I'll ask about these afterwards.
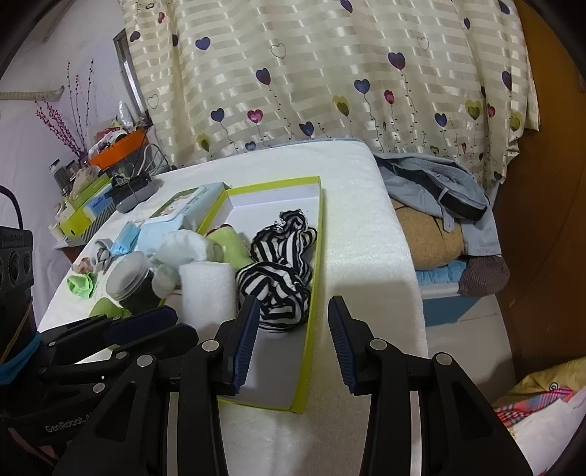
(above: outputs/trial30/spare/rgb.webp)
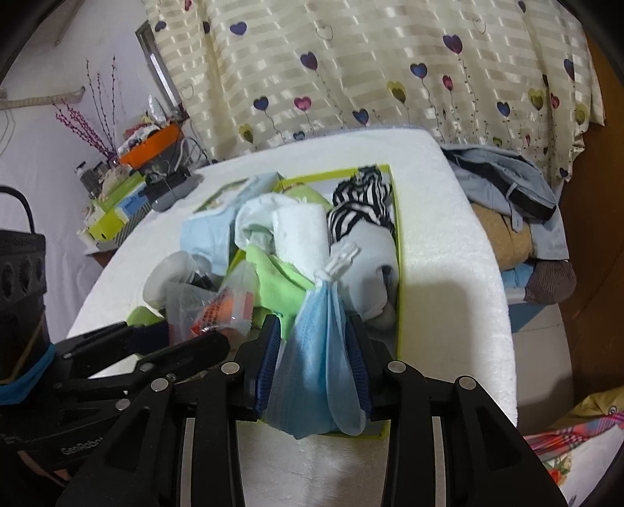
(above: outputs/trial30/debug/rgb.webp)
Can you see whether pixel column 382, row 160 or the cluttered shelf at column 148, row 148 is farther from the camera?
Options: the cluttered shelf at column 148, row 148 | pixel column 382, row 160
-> the cluttered shelf at column 148, row 148
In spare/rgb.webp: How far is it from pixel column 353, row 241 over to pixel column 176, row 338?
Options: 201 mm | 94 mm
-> 201 mm
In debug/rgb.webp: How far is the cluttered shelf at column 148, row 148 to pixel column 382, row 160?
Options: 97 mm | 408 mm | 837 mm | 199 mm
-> 837 mm
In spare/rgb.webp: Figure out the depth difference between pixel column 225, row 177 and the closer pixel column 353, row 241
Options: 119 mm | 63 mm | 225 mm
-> 225 mm
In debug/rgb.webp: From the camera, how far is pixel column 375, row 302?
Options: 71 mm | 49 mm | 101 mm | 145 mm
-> 145 mm
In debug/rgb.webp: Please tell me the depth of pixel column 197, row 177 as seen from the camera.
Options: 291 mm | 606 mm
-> 606 mm
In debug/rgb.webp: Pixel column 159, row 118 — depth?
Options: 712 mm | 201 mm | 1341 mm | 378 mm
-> 712 mm
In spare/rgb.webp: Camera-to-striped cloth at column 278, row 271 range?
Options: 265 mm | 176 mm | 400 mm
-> 176 mm
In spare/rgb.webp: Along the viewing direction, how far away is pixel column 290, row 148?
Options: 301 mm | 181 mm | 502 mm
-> 502 mm
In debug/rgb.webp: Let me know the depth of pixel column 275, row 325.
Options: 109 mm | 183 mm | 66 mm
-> 109 mm
